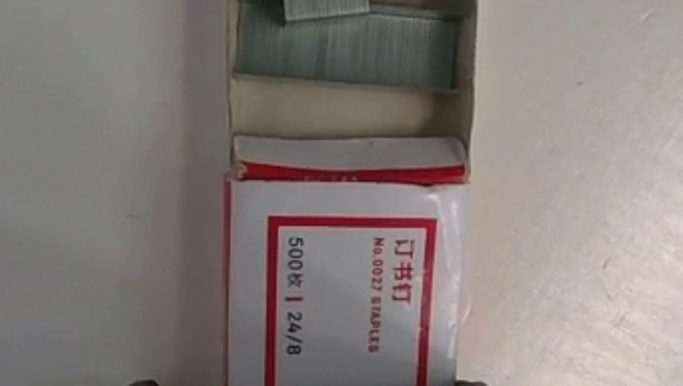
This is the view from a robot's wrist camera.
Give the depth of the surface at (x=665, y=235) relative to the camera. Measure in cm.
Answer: 15.5 cm
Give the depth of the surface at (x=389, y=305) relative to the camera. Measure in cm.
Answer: 13.7 cm
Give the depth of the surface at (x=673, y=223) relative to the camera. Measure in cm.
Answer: 15.5 cm
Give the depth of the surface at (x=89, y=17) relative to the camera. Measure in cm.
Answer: 14.0 cm
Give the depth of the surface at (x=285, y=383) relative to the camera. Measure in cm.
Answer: 13.6 cm
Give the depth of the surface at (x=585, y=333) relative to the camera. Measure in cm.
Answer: 15.5 cm
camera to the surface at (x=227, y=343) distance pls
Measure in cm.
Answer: 13.5 cm
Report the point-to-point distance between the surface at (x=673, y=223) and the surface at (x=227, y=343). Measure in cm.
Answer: 8.2 cm
